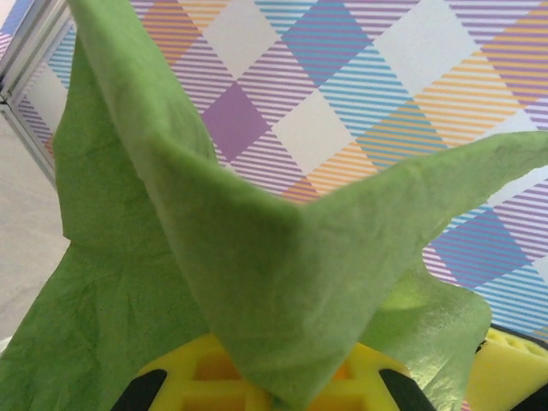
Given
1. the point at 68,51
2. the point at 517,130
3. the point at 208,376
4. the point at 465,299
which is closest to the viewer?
the point at 208,376

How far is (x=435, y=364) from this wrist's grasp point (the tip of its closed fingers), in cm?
6.1

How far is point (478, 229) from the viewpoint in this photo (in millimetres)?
461

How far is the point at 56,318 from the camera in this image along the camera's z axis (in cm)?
13.2

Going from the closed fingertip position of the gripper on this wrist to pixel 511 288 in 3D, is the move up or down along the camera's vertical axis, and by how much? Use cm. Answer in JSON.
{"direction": "down", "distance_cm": 8.1}

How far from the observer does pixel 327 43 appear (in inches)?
17.72

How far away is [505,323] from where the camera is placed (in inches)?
19.14

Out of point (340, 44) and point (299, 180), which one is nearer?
point (340, 44)

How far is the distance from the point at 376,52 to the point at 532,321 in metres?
0.435

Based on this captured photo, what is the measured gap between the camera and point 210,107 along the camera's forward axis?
52.6 cm

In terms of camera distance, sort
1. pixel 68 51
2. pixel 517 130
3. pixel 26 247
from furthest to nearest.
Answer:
1. pixel 68 51
2. pixel 26 247
3. pixel 517 130

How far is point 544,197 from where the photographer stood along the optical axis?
426mm

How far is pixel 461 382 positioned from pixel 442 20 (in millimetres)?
431

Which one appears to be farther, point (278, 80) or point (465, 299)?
point (278, 80)

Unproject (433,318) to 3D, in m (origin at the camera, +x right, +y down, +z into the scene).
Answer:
(0.056, 0.039, 0.114)

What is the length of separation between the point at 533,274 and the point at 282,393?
1.778 feet

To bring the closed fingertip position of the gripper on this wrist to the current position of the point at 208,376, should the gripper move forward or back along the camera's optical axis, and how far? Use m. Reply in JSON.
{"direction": "back", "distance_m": 0.022}

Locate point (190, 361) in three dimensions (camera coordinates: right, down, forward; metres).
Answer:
(-0.016, 0.031, 0.066)

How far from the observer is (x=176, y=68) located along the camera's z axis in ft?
1.731

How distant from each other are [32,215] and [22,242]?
0.051 metres

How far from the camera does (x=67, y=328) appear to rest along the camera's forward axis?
0.434 feet

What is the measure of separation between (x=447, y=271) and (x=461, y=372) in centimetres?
42.1

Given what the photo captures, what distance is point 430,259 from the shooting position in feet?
1.615

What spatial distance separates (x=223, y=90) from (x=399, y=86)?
9.97 inches

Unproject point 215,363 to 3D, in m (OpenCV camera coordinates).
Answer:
(-0.011, 0.033, 0.071)

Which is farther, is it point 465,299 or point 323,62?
point 323,62

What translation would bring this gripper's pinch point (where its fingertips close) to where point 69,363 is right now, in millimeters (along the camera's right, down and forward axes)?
(-80, 27, 40)
